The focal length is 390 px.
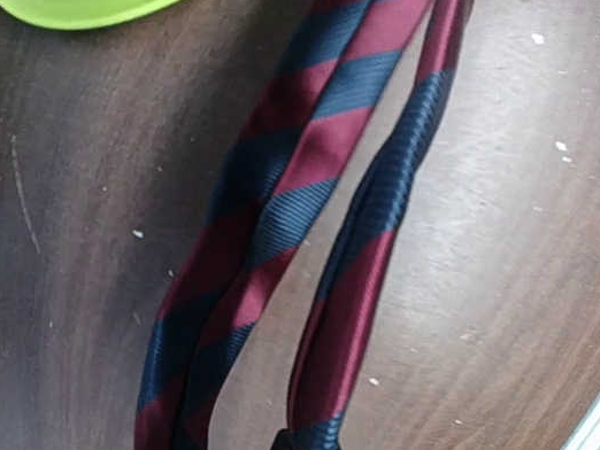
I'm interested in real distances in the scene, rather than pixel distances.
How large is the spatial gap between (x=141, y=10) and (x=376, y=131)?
99 millimetres

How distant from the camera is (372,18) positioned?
0.12 meters

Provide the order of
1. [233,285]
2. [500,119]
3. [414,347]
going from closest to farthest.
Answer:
[233,285] → [500,119] → [414,347]

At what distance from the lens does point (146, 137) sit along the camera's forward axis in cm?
14.4

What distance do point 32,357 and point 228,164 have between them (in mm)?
149

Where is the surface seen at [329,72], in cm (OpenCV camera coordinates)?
(1.0, -5.3, 12.7)

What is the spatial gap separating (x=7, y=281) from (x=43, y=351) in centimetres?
4.1

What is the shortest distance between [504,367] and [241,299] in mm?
144

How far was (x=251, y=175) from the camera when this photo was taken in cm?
13.1

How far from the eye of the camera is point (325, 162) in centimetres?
12.7

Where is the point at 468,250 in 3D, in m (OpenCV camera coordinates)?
(0.074, 0.011, 0.159)

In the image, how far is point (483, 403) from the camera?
178mm

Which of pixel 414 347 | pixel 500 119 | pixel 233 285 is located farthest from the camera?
pixel 414 347

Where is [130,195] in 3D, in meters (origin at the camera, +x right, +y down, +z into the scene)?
(-0.069, -0.013, 0.148)

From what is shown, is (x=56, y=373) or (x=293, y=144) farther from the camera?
(x=56, y=373)

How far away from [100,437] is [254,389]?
10.1cm

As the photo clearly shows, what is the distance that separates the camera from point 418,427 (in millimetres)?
180

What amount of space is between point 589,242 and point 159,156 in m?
0.21

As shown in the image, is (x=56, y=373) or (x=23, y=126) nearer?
(x=23, y=126)

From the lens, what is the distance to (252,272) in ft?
0.42

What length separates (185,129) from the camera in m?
0.14

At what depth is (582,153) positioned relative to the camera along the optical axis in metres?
0.15
